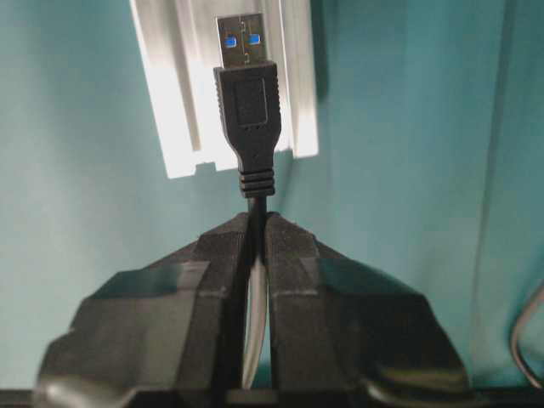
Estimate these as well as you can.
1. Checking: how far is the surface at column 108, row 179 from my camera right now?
24.3 cm
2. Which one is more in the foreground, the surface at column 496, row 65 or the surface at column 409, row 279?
the surface at column 496, row 65
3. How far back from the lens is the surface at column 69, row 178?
24.1 cm
